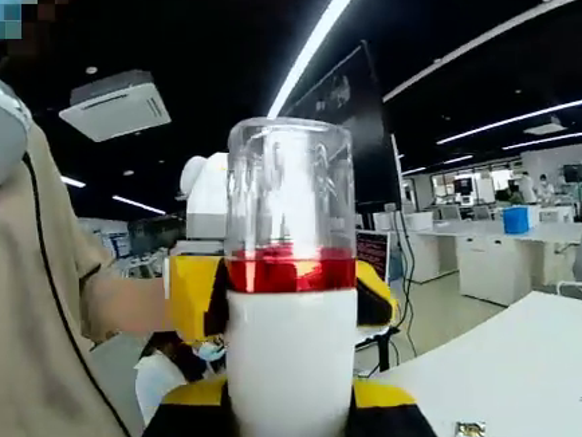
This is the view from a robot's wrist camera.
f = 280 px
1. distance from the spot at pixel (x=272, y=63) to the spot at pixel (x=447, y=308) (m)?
Around 3.091 m
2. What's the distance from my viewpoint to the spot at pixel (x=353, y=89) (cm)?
Around 53.6 cm
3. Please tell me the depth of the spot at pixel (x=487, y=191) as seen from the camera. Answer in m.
Around 4.669 m
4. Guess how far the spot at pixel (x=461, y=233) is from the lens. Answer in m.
Around 2.747 m
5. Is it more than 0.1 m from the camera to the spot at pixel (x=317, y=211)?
No
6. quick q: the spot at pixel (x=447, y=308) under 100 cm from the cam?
No
